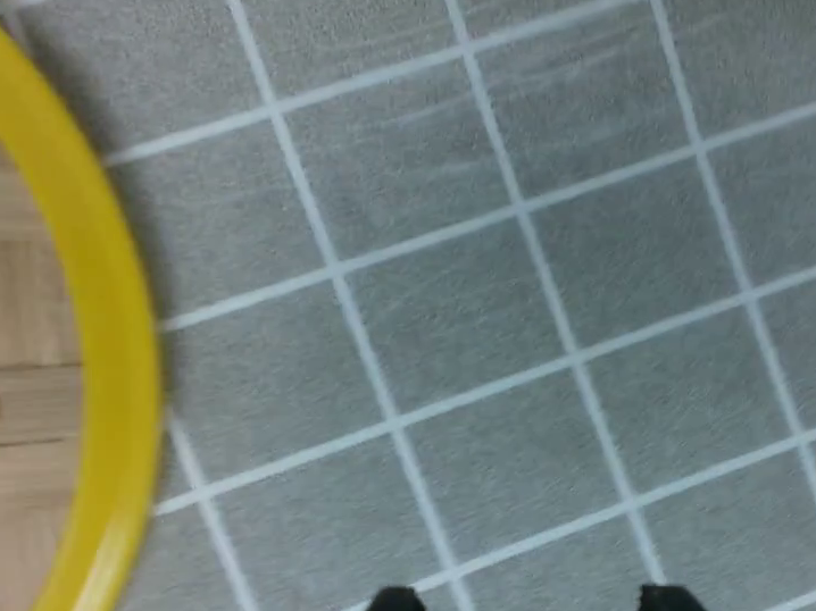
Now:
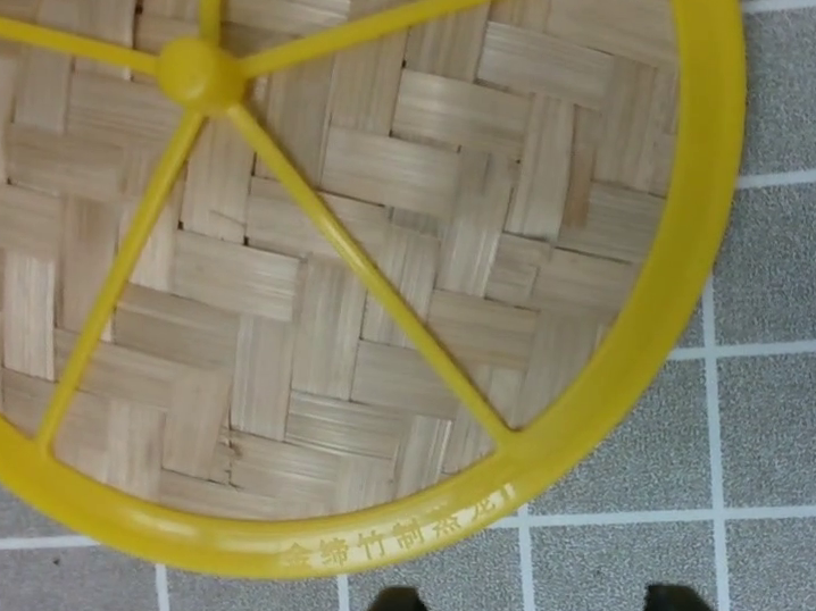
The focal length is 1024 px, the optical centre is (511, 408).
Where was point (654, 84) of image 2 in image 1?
[34, 260]
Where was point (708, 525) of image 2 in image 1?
out of view
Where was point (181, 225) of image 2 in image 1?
out of view
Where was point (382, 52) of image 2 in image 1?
out of view
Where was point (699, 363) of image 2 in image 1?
[194, 508]
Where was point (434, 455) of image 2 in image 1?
out of view
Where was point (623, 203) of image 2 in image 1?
[39, 384]
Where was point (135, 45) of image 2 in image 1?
out of view
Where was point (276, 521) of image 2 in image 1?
out of view
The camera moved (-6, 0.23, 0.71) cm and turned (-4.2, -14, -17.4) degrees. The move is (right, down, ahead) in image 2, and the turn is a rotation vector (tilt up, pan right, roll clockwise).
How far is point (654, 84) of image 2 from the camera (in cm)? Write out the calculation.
In image 1: (34, 260)
Lens distortion: small
Without the rotation = (34, 260) rotated by (4.2, 14, 17.4) degrees = (375, 104)
Parallax in x = 375 - 654 = -279 px
Pixels from centre = 375 - 511 = -136 px
Depth = (focal length × move right - pixels from centre × move ahead) / parallax = (1024 × (-6) - (-136) × 0.71) / (-279) = (-6144 - (-96.56)) / (-279) = -6047.44 / (-279) = 21.7 cm
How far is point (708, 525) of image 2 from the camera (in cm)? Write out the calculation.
In image 1: out of view, so can't triangulate
Estimated depth ≈ 24.6 cm
